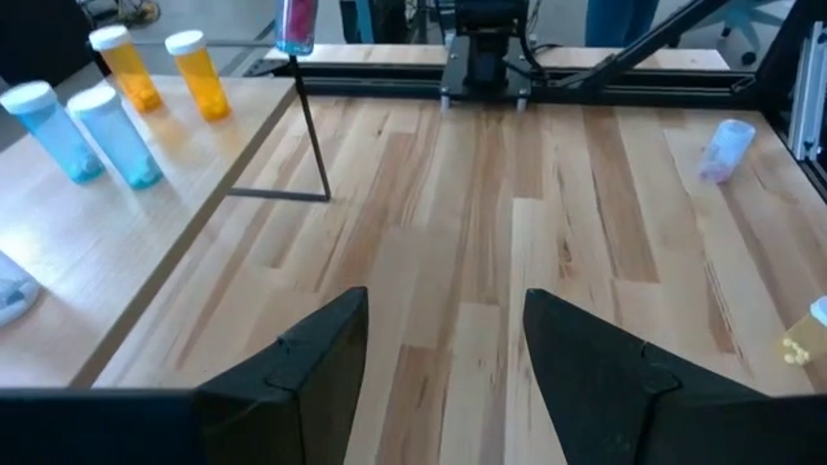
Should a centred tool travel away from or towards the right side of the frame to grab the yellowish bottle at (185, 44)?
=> away from
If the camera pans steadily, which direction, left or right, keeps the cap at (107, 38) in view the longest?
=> left
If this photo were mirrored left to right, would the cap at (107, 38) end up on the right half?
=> yes
